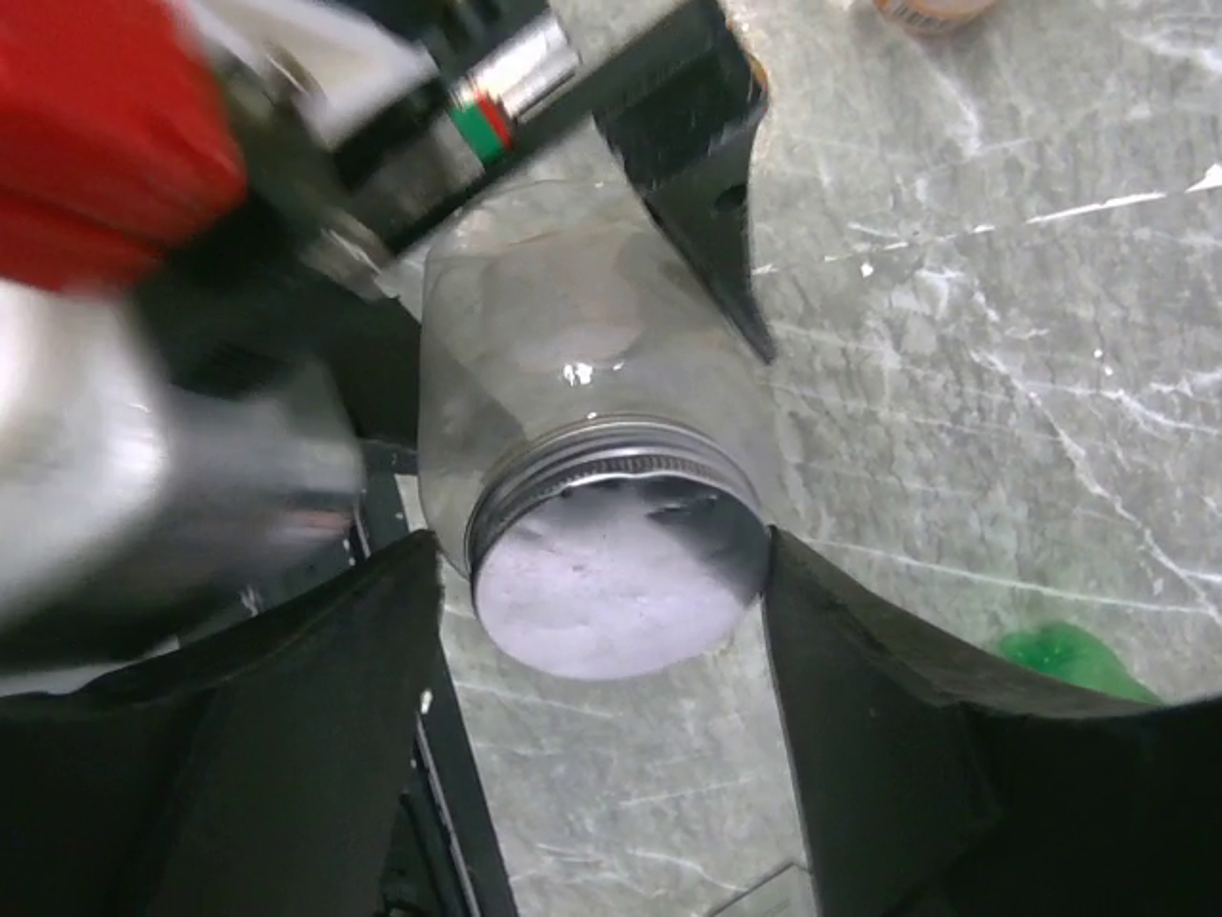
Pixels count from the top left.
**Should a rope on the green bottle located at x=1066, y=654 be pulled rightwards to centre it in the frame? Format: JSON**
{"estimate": "no"}

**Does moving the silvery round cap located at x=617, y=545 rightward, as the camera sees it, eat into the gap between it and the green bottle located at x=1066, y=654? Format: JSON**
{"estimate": "yes"}

